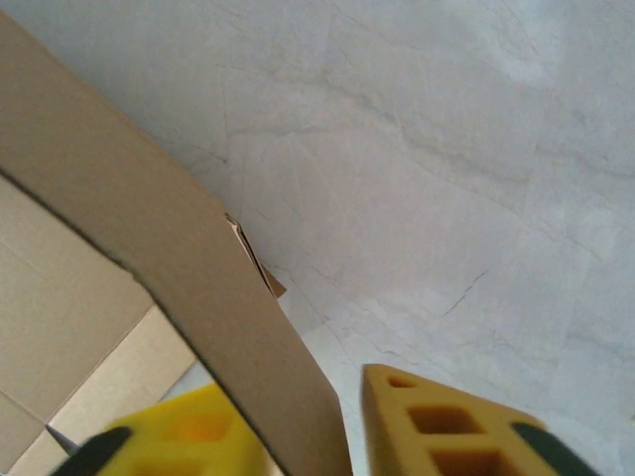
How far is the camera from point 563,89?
0.252 m

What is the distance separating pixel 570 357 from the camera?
0.932 feet

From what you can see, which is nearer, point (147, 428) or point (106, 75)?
point (147, 428)

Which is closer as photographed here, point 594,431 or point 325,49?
point 325,49

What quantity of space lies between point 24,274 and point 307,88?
0.214 meters

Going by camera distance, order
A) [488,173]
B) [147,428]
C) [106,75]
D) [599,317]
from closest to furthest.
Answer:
[147,428] → [106,75] → [488,173] → [599,317]

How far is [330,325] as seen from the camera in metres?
0.271

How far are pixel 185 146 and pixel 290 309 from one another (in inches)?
5.02

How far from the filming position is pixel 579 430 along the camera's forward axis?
0.294 metres

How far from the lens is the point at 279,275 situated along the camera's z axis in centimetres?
26.3

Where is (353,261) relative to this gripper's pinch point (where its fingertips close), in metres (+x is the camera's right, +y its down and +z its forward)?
(0.026, -0.020, 0.172)

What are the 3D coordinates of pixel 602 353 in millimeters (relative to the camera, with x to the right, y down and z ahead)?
(214, 84, 285)

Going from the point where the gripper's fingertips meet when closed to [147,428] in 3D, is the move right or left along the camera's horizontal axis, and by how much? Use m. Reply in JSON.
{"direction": "left", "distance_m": 0.029}

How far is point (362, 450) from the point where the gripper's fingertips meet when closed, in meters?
0.231

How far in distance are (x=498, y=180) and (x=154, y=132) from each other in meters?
0.227

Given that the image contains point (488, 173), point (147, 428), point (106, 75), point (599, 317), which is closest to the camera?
point (147, 428)

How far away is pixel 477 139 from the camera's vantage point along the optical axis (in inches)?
10.04

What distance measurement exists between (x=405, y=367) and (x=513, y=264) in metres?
0.105

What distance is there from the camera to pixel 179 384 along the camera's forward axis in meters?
0.268

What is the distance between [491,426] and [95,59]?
27.6 cm

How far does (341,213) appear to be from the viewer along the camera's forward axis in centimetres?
25.9

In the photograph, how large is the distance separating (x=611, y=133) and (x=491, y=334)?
158 millimetres

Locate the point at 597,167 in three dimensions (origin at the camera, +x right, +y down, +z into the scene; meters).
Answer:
(0.193, -0.049, 0.262)

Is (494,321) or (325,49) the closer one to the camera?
(325,49)

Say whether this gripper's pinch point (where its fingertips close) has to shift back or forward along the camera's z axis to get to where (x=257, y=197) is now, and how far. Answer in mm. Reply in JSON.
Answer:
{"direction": "forward", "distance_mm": 162}

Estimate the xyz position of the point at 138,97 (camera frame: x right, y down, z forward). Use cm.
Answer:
(-10.8, -8.8, 24.1)

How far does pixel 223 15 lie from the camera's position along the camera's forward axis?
23.5 cm
